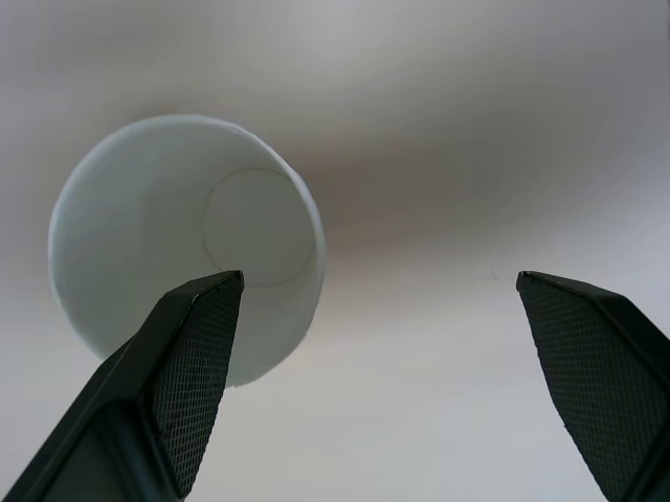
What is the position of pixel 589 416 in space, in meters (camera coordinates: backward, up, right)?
(-0.076, -0.031, 0.047)

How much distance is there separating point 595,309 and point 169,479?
7.8 centimetres

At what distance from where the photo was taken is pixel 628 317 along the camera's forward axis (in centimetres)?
7.0

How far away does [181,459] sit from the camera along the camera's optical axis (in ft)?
0.219

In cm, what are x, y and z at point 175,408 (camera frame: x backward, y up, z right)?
(-6.5, -2.5, -2.5)

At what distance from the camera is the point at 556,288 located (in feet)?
0.283

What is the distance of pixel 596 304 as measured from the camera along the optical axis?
0.242 ft

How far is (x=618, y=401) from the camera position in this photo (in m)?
0.068

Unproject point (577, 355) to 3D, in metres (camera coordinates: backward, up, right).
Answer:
(-0.079, -0.020, 0.047)

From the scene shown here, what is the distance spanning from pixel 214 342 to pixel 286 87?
0.486ft

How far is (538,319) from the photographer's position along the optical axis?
0.095m

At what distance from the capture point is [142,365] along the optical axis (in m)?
0.061

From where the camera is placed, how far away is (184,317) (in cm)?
7.0

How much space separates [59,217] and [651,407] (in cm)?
14.5

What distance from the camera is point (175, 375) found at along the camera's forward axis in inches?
2.56

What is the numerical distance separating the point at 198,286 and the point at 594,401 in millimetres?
78
